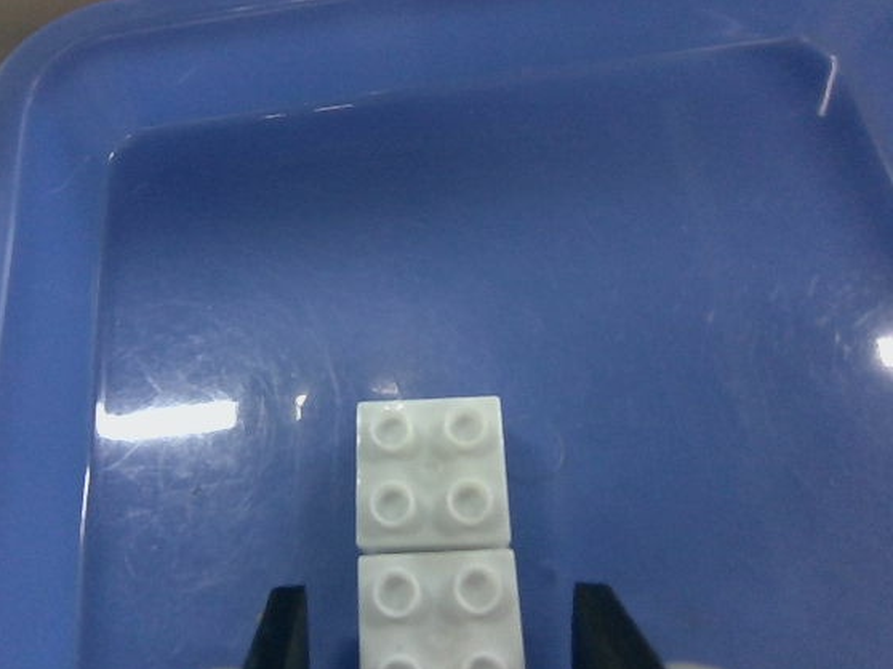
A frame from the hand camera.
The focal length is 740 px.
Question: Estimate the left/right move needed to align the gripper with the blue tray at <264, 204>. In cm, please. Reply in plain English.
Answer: 4.7 centimetres left, approximately.

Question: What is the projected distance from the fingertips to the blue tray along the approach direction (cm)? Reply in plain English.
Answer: Roughly 6.5 centimetres.

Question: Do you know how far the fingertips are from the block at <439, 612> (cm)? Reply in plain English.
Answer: About 1.4 centimetres from the block at <439, 612>.

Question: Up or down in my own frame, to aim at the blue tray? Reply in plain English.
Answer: Camera frame says up.

